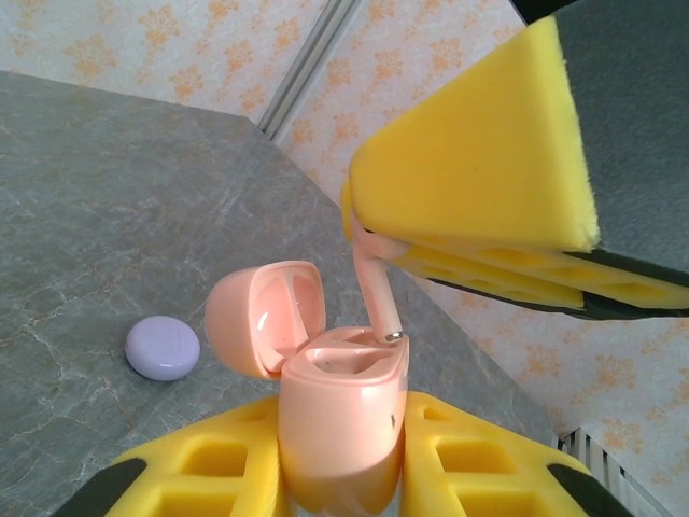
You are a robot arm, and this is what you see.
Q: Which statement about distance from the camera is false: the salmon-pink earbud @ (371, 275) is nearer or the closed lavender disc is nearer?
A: the closed lavender disc is nearer
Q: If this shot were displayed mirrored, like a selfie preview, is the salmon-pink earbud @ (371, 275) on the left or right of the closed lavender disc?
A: left
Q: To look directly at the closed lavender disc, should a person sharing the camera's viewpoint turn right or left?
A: left
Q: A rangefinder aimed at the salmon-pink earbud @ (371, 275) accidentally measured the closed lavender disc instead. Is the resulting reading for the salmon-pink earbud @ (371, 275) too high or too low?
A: too high
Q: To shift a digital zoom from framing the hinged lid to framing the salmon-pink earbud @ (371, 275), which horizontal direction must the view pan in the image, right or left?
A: right
